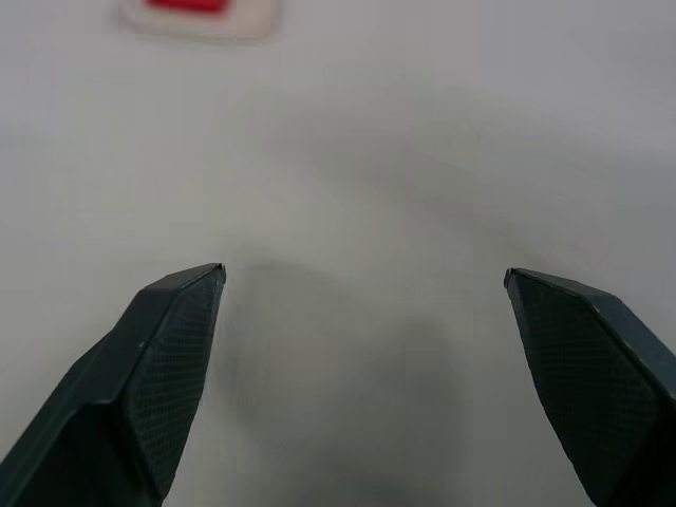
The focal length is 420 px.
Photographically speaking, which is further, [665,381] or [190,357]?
[190,357]

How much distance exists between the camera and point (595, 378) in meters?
0.068

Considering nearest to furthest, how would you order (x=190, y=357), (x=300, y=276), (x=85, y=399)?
(x=85, y=399) → (x=190, y=357) → (x=300, y=276)

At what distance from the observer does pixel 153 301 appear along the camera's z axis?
70 millimetres

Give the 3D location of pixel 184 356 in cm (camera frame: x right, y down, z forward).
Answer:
(-2.7, 1.8, 7.4)

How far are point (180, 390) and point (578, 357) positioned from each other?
0.070m

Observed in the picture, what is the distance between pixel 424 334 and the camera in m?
0.104

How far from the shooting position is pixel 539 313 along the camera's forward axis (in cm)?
8.6

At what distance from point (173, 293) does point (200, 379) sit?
2.0 cm

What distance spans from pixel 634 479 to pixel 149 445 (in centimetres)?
7.0

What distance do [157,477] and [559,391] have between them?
0.072m

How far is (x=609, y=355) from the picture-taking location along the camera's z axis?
0.064 metres

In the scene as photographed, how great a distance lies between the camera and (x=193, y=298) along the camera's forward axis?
0.079m

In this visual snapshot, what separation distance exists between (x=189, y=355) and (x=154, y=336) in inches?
0.54

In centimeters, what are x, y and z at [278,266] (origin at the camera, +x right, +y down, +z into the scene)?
(-1.6, 0.2, 11.3)

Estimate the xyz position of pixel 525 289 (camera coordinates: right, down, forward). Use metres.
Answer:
(0.042, 0.007, 0.093)

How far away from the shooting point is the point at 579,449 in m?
0.071

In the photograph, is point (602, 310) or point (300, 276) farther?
point (300, 276)

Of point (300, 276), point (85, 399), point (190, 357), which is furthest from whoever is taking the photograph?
point (300, 276)

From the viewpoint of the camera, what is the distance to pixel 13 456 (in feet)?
0.168

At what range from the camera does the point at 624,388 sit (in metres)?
0.061

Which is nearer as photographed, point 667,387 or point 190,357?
point 667,387
